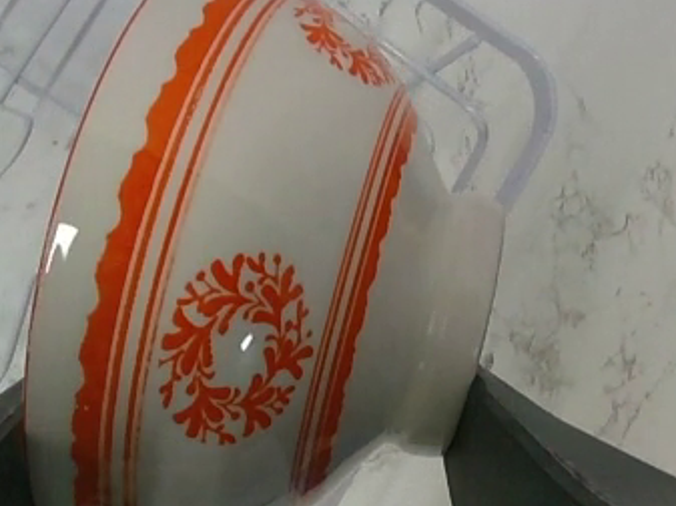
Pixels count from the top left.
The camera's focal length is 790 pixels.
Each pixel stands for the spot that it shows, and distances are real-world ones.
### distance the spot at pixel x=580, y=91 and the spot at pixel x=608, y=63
approximately 0.020 metres

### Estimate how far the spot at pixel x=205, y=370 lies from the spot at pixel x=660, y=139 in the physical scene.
approximately 0.344 metres

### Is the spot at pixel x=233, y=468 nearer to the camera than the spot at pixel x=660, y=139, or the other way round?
the spot at pixel x=233, y=468

